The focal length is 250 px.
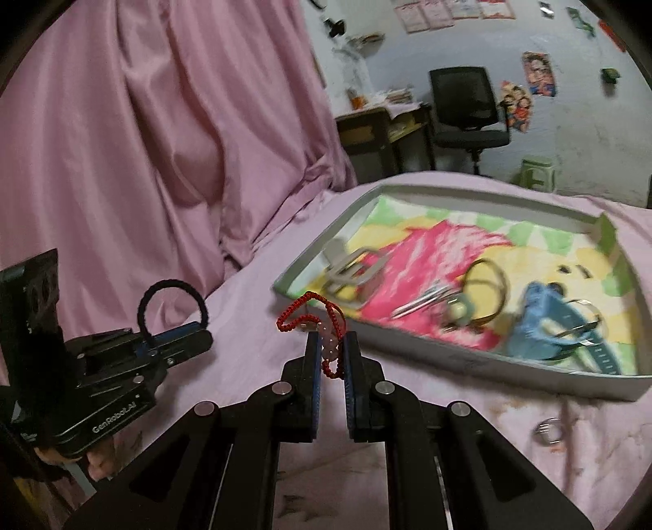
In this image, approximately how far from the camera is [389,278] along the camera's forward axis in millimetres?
234

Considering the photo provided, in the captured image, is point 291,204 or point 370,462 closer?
point 370,462

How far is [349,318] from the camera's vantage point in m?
0.16

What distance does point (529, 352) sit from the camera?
0.11 m

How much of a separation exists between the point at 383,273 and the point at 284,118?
2.504 ft

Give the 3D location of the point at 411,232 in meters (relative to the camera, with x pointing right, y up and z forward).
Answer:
(0.100, 0.050, 0.285)

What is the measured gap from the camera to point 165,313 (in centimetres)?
41.1

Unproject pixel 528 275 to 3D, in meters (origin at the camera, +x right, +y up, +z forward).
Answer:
(0.192, 0.000, 0.183)

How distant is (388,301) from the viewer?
209 millimetres

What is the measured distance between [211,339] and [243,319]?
0.08 metres

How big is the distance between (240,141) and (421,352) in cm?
76.9

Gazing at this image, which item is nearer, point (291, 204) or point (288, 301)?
point (288, 301)

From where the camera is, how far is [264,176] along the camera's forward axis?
2.410 feet

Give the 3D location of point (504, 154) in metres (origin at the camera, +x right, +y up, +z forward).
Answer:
(1.353, 0.924, 1.401)

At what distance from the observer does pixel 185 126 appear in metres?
0.41

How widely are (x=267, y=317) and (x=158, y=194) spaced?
1.236ft

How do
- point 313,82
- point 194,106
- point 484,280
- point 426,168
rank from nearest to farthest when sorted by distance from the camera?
point 484,280
point 194,106
point 313,82
point 426,168

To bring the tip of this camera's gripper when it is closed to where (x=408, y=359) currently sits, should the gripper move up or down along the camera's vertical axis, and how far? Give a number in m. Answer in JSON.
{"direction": "down", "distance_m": 0.021}

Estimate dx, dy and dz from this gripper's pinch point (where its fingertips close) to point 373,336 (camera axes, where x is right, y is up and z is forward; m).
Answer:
(0.030, -0.005, 0.034)

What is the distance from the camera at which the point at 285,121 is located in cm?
73.6

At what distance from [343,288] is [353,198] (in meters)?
0.29

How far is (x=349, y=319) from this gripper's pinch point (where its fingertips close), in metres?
0.04

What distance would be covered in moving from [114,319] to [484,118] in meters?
2.06

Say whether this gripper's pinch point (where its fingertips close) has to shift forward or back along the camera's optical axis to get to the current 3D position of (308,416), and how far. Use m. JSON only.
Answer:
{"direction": "back", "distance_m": 0.065}

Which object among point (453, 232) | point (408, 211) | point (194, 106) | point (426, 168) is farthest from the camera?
point (426, 168)

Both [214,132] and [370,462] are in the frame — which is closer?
[370,462]

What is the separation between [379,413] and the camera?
0.07 metres
